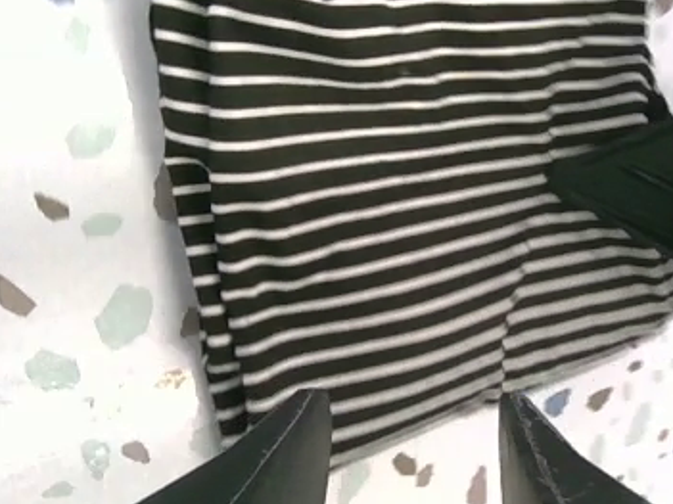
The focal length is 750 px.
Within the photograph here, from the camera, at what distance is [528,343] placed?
1.044 ft

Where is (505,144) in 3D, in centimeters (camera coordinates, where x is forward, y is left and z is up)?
(30.1, -6.9, 4.4)

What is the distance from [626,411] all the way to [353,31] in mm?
250

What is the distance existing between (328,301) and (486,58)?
114mm

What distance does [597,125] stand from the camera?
1.039ft

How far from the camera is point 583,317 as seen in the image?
0.330m

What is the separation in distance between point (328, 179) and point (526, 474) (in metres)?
0.180

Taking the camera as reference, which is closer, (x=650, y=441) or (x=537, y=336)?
(x=537, y=336)

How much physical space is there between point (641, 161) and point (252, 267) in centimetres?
15.5

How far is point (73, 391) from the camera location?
0.242 metres

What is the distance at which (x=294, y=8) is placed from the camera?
25.0cm

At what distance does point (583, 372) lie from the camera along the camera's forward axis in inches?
14.23

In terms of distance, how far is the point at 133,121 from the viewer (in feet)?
0.802

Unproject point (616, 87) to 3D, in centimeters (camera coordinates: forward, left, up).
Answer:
(31.9, -12.4, 7.3)

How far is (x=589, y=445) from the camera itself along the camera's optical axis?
0.369 m

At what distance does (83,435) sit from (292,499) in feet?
0.509

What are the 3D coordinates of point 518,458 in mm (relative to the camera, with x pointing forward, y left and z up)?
(103, -26, -30)

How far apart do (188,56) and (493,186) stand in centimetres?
12.7

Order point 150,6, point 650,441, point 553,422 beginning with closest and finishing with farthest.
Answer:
point 150,6
point 553,422
point 650,441

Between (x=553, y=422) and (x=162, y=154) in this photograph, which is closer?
(x=162, y=154)

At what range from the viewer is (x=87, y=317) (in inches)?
9.55

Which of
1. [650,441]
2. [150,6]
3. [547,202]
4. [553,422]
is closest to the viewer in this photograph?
[150,6]
